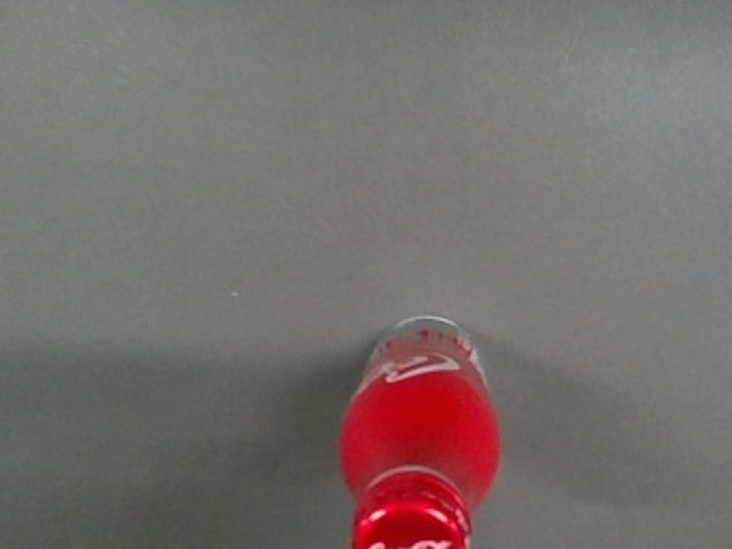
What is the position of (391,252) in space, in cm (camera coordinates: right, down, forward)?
(1.2, -1.0, 36.4)

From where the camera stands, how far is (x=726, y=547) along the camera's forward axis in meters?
0.364

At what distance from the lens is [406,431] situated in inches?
8.54

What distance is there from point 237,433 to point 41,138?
6.18 inches

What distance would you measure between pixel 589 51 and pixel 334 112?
0.114 metres

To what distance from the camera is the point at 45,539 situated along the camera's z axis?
388 millimetres

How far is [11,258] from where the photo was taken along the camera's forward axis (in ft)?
1.238

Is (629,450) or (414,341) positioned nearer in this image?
(414,341)

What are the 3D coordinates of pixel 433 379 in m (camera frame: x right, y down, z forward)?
(0.022, 0.033, 0.255)

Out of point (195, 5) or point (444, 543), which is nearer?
point (444, 543)

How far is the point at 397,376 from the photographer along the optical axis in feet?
0.851

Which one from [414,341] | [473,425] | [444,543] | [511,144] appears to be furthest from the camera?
[511,144]

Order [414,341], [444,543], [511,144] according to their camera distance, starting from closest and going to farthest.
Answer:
[444,543]
[414,341]
[511,144]

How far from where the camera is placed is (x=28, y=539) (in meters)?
0.389

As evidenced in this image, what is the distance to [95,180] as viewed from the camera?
1.218ft

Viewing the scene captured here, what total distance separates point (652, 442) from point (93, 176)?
0.279m

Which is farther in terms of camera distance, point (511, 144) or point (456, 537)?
point (511, 144)

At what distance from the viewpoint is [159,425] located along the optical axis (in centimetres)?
37.9

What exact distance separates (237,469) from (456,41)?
0.710ft

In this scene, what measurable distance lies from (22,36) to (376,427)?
25.4cm

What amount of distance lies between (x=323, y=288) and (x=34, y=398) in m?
0.143

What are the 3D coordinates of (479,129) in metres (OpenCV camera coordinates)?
(0.050, -0.063, 0.357)

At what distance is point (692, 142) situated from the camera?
13.77 inches
